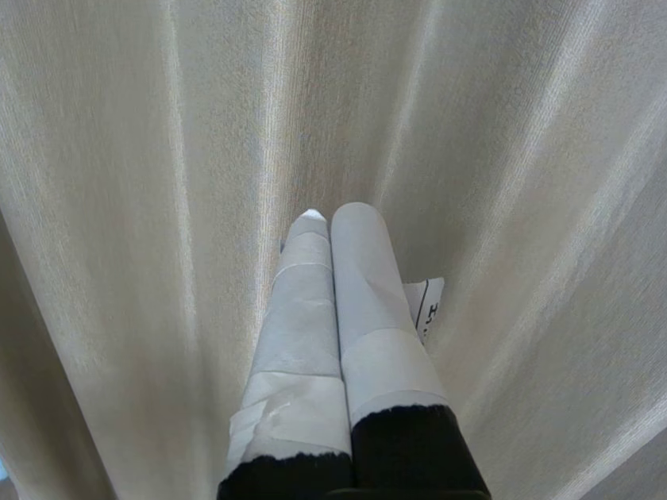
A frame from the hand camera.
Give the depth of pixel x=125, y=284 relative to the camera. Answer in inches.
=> about 25.1 in
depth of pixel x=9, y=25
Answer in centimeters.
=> about 41.8 cm
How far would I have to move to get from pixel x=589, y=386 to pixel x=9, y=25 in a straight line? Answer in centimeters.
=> about 82.0 cm
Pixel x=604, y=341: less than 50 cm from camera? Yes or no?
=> no
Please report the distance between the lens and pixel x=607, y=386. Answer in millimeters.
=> about 749 mm
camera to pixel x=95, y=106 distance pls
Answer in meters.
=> about 0.483 m
